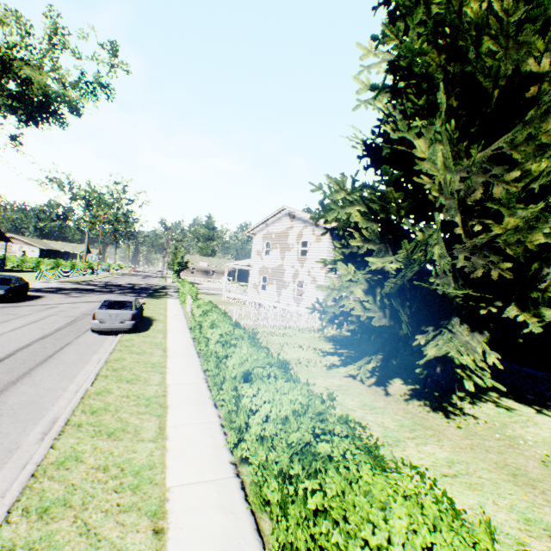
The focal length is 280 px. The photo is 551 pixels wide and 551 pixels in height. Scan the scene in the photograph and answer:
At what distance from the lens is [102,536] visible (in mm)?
3416

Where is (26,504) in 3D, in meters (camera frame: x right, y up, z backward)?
(-3.38, -3.11, -3.74)

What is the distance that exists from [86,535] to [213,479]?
1.73 meters

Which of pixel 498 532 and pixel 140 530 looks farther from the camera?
pixel 498 532

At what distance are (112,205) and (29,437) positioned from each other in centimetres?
5764

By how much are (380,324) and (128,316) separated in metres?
11.0

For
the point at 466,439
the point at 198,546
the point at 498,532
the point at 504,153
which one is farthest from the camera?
the point at 504,153

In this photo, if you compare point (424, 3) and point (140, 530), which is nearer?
point (140, 530)

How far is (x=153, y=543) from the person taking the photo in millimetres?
3396

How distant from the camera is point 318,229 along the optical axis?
23.1 metres

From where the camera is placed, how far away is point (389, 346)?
1037 cm

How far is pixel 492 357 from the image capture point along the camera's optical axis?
25.1 ft

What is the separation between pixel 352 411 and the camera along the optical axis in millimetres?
7684

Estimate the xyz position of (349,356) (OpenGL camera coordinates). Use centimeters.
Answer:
(359, -397, -1345)

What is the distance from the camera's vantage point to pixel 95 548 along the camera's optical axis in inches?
129

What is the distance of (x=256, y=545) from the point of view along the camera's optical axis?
352 cm

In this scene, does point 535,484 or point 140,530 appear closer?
point 140,530

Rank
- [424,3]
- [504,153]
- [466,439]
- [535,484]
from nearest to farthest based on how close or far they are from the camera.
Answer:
1. [535,484]
2. [466,439]
3. [504,153]
4. [424,3]

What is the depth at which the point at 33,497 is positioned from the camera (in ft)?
12.7

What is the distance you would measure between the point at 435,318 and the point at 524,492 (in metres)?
4.54

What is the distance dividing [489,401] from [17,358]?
15.9m

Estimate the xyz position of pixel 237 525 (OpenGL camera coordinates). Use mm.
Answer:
(-523, -3417, -3764)

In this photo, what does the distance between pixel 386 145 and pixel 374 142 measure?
1344 mm
